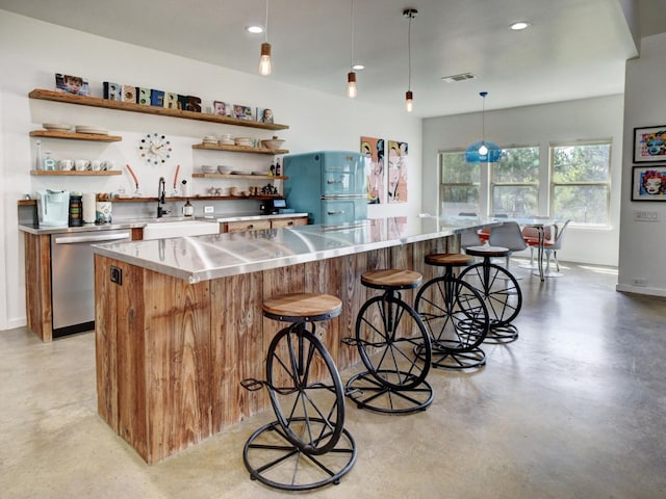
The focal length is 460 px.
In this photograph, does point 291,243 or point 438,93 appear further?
point 438,93

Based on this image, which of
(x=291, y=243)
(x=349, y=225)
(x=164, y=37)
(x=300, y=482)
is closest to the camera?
(x=300, y=482)

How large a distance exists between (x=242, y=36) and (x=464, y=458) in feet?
13.4

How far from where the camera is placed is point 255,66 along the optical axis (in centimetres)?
545

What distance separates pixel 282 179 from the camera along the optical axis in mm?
6105

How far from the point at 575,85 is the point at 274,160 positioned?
175 inches

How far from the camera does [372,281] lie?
2.72 m

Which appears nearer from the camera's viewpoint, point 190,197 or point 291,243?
point 291,243

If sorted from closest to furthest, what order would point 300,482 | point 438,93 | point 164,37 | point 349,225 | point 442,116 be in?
point 300,482
point 349,225
point 164,37
point 438,93
point 442,116

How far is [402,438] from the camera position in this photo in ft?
7.49

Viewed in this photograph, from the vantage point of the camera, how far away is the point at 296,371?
2.05 metres

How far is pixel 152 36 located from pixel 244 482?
4.21 metres

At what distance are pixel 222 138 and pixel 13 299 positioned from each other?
268 centimetres

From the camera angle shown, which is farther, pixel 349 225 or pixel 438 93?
pixel 438 93

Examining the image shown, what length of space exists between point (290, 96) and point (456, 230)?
3.86 metres

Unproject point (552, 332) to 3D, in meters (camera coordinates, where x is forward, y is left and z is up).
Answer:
(4.02, -1.92, -0.72)

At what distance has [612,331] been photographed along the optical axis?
13.2ft

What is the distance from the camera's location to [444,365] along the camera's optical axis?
322cm

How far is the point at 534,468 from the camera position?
2031mm

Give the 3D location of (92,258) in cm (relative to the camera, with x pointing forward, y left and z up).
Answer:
(389, 205, -8)

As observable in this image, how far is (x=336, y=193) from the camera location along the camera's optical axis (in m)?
6.07

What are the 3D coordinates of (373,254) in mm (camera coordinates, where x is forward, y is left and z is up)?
(3363, -294, -34)

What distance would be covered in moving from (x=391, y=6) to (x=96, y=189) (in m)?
3.24
